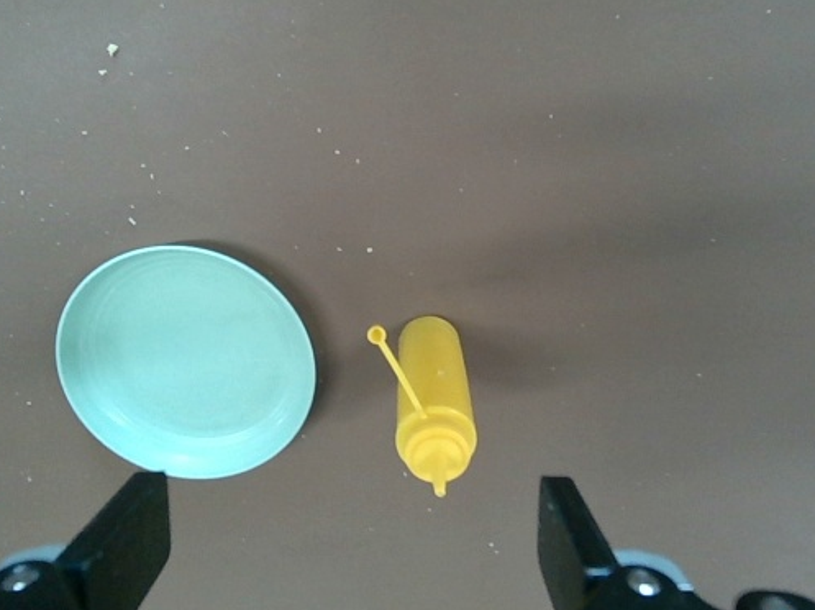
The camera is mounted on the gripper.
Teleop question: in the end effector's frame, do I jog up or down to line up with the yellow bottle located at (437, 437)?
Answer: Down.
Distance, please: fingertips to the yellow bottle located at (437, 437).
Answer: Roughly 20.2 centimetres.
